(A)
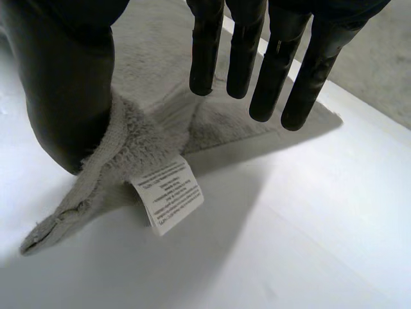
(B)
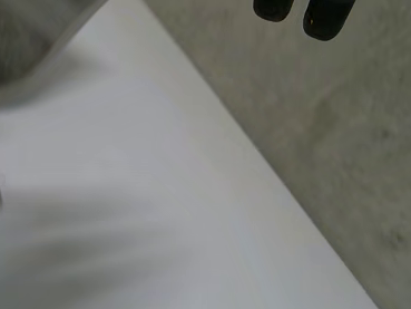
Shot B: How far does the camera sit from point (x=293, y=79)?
About 67.7 cm.

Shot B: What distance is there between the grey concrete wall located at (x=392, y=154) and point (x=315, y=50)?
Roughly 17.9 cm in a straight line.

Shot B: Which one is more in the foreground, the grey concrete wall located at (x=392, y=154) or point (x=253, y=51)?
Pretty sure it's the grey concrete wall located at (x=392, y=154).

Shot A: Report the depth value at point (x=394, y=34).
About 52.2 cm.

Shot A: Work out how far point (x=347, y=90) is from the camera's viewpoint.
That's 60.4 cm.

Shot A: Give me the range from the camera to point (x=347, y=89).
Approximately 60.4 cm.

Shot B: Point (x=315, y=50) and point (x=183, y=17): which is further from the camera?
Point (x=183, y=17) is deeper.

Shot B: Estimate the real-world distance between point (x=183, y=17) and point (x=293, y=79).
My estimate is 23.8 cm.

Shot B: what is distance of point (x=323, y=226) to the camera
That's 65.7 cm.

